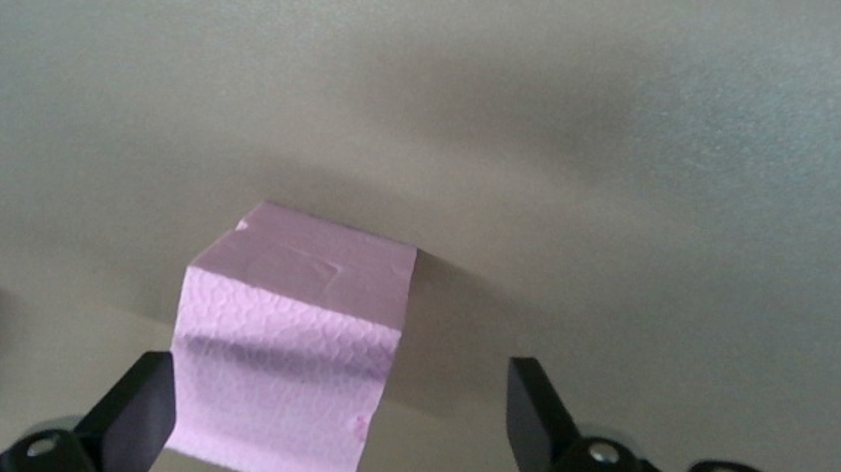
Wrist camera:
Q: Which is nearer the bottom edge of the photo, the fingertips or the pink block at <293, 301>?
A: the fingertips
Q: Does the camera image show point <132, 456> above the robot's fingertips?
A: no
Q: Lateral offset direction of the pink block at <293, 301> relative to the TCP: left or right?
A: left
